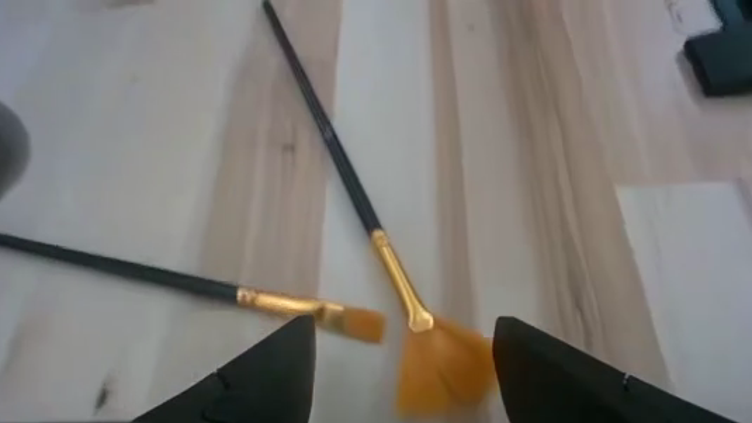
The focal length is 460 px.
Q1. Does the extended centerline of the gripper come within 4 cm of the brush at (x=353, y=322)?
(A) Yes (B) No
A1. (A)

Q2. distance camera the gold ferrule at (x=419, y=315)
(A) 12 cm (B) 44 cm (C) 23 cm
A2. (A)

